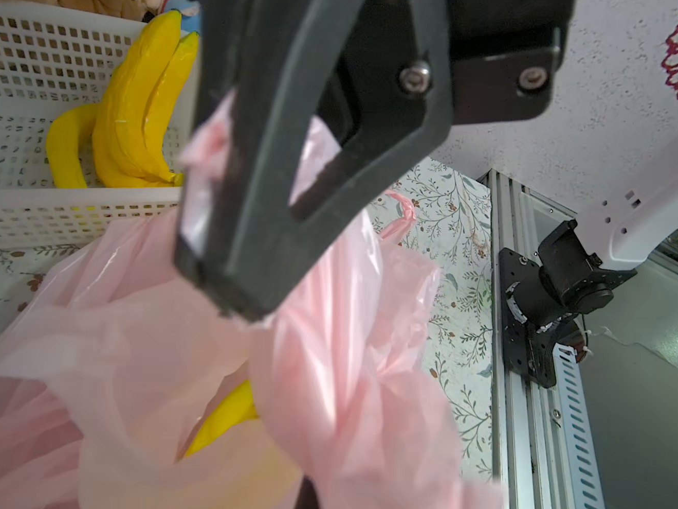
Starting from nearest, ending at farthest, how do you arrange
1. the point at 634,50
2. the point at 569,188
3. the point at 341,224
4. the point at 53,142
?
1. the point at 341,224
2. the point at 53,142
3. the point at 634,50
4. the point at 569,188

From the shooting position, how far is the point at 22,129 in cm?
39.5

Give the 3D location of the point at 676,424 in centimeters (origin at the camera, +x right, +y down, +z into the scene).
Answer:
(45.2, 21.2, 45.4)

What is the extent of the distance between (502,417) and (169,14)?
0.576 m

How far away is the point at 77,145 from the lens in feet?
1.299

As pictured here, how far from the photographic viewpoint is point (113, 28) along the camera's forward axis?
1.323 feet

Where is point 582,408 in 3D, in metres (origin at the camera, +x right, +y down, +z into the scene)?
(0.298, 0.177, 0.419)

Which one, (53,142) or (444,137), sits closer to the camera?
(444,137)

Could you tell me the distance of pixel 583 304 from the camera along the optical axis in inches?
15.32

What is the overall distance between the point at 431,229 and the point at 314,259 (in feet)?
1.561

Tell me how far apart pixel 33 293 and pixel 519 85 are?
1.288 ft

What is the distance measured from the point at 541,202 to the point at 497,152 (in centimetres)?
12.8

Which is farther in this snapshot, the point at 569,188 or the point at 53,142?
the point at 569,188

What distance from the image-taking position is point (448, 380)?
1.278 ft

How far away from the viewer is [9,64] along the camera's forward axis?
377mm

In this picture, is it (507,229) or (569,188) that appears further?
(569,188)

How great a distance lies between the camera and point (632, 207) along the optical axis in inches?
12.81

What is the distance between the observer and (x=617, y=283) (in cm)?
37.1

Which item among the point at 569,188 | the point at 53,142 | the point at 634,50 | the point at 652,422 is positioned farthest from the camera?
the point at 569,188

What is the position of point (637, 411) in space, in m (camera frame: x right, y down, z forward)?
(0.392, 0.192, 0.447)

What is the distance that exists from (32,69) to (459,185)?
0.602m

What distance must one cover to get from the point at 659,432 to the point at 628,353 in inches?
3.94

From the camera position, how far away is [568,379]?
0.438 metres
